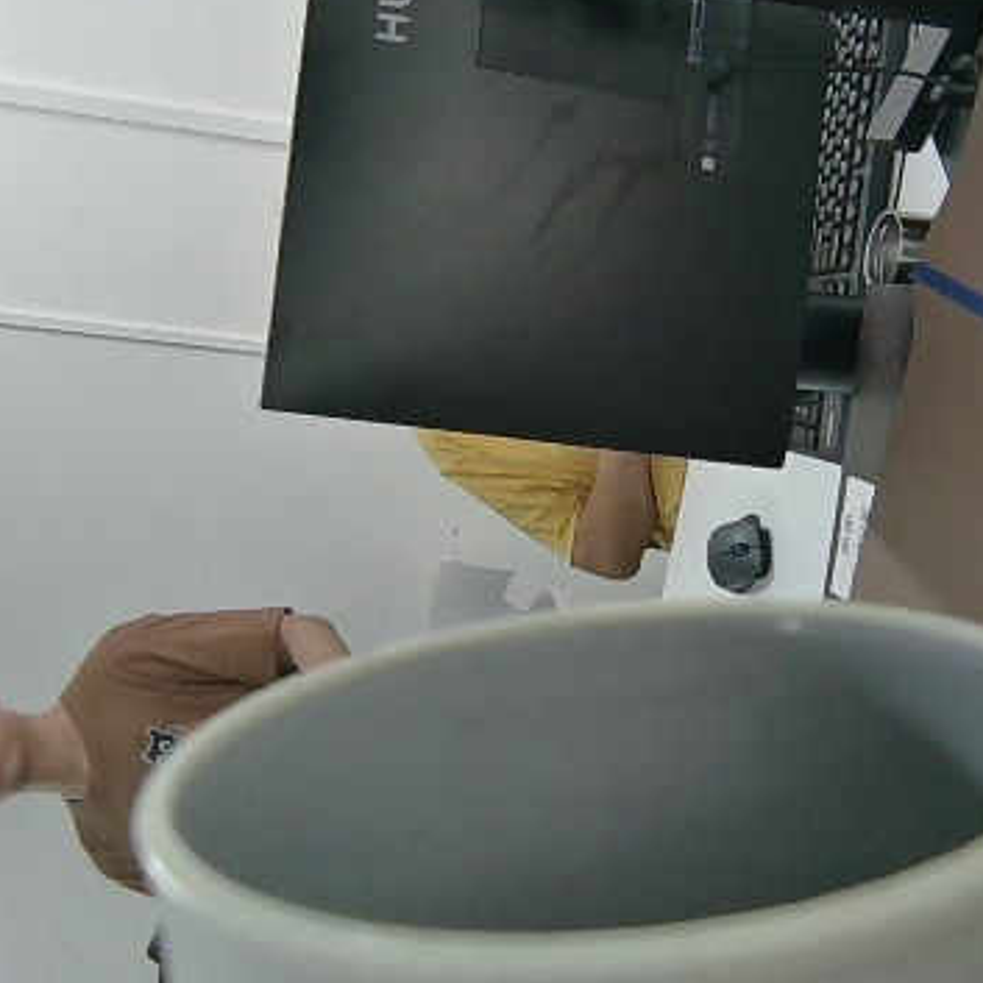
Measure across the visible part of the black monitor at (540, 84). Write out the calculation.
Real span ≈ 31.0 cm
Edge pixels: (305, 58), (820, 115)
Span in the image = √((820 − 305)² + (115 − 58)²) = 518 px
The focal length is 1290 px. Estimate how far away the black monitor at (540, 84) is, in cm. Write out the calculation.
Depth = focal length × real span / span in the image = 1290 × 31.0 / 518 = 77.2 cm
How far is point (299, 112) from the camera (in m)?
0.725
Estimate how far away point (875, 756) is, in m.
0.148
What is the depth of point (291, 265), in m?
0.721
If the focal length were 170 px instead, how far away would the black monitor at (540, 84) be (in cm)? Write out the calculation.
Depth = focal length × real span / span in the image = 170 × 31.0 / 518 = 10.2 cm
